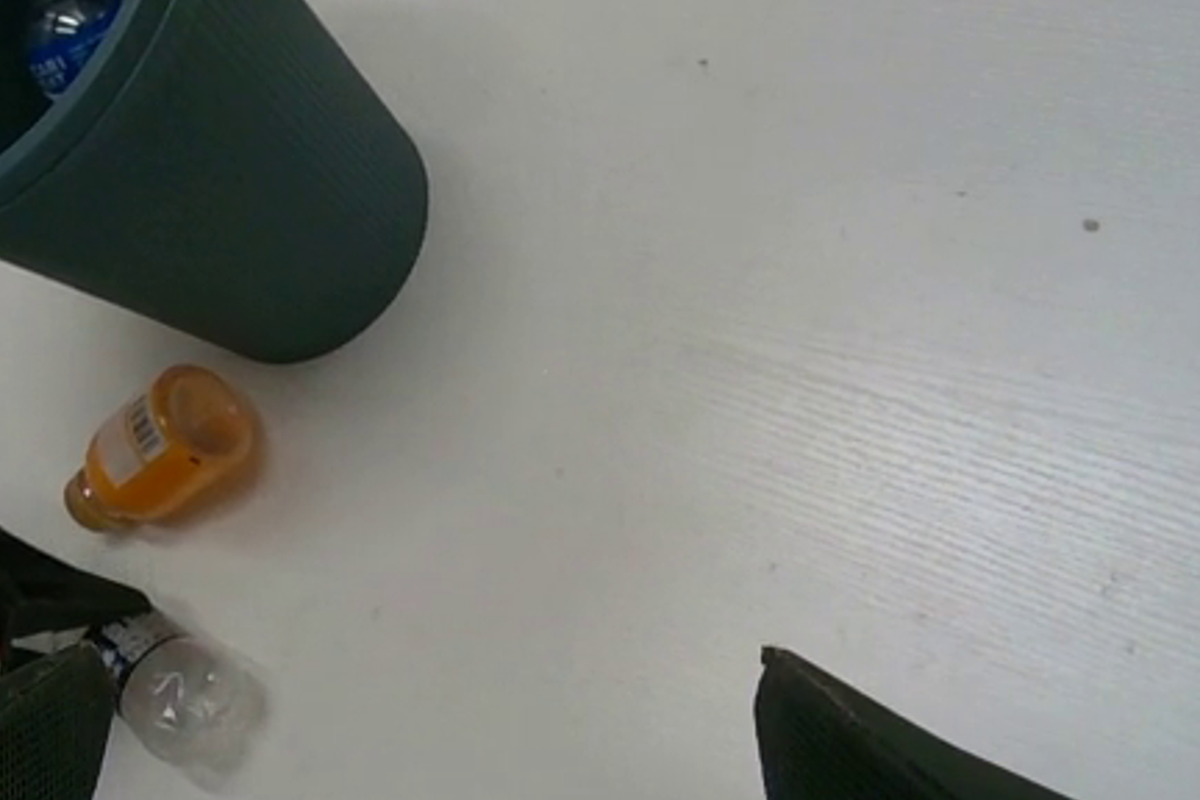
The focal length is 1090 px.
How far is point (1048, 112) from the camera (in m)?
0.475
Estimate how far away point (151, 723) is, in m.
0.581
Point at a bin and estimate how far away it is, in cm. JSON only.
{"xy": [218, 181], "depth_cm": 46.5}
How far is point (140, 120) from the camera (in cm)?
41.0
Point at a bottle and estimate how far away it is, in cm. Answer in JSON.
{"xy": [181, 443], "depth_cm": 57.3}
